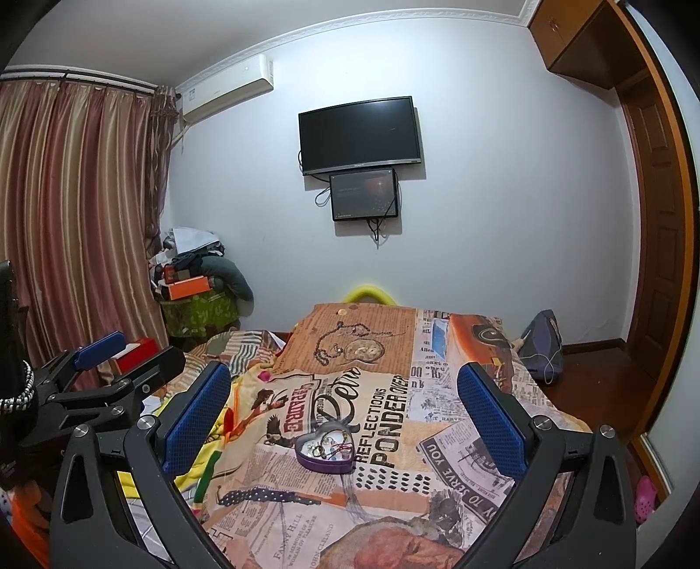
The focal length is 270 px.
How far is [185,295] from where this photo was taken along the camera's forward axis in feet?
5.07

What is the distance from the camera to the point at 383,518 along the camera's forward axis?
0.27 metres

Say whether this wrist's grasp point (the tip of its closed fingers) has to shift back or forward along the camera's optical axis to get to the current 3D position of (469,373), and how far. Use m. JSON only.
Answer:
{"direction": "back", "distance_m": 0.021}

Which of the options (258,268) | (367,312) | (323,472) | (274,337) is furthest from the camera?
(258,268)

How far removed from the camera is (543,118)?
1113 millimetres

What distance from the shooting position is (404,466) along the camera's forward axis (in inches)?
14.60

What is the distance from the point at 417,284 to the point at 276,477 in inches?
57.31

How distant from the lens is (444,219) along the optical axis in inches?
58.80

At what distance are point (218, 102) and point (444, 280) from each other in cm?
214.6

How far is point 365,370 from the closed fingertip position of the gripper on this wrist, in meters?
0.64

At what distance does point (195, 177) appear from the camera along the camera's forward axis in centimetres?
188.4

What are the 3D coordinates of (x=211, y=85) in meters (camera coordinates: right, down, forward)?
(-1.039, -1.633, 1.513)

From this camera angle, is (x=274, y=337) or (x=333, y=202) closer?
(x=274, y=337)

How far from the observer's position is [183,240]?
165.3cm

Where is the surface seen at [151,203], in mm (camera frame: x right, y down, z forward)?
(-1596, -721, 1774)

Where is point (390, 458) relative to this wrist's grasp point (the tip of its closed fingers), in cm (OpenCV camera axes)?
(8.3, 24.9, 25.9)

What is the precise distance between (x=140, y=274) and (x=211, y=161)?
1.04 m

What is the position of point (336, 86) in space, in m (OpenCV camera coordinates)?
(-0.034, -1.363, 1.436)

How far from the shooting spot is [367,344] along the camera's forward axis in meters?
0.89

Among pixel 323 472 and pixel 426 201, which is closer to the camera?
pixel 323 472

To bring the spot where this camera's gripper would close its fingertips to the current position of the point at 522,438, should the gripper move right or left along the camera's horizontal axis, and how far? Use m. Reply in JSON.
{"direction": "right", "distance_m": 0.059}

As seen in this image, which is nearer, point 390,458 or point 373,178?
point 390,458

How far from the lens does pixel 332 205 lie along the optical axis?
1584mm

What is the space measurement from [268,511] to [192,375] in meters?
0.80

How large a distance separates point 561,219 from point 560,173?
0.31 meters

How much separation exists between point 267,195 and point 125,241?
3.747 feet

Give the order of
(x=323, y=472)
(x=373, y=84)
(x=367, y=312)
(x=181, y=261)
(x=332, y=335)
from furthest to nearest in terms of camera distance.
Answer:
(x=181, y=261) > (x=373, y=84) > (x=367, y=312) > (x=332, y=335) > (x=323, y=472)
